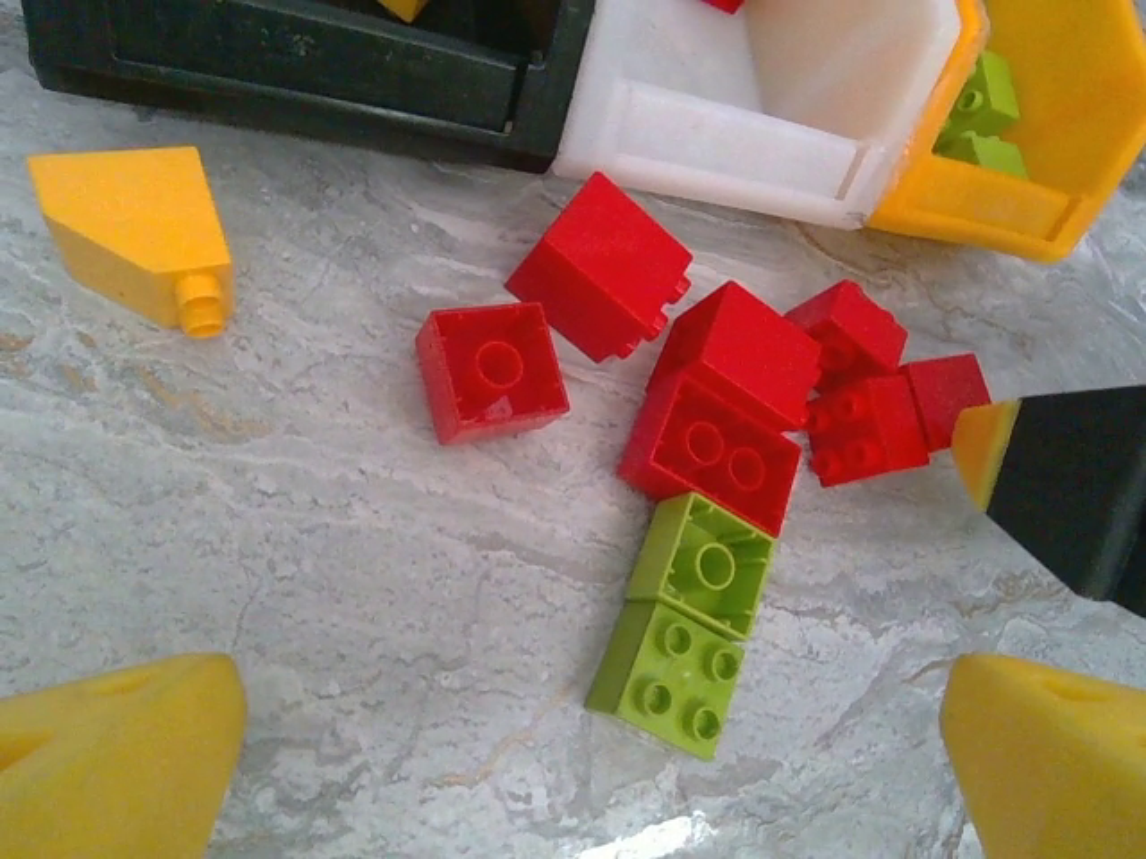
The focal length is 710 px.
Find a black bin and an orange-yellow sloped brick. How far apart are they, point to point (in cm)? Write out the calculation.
Black bin: at (303, 63), depth ≈ 16.4 cm
Orange-yellow sloped brick: at (135, 226), depth ≈ 14.5 cm
Offset across the image ≈ 5.2 cm
Depth offset = 16.4 − 14.5 = 1.9 cm
Total distance = √(offset across the image² + depth offset²) = √(5.2² + 1.9²) = 5.5 cm
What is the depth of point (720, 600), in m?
0.201
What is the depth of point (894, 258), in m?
0.300
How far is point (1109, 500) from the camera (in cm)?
17.9
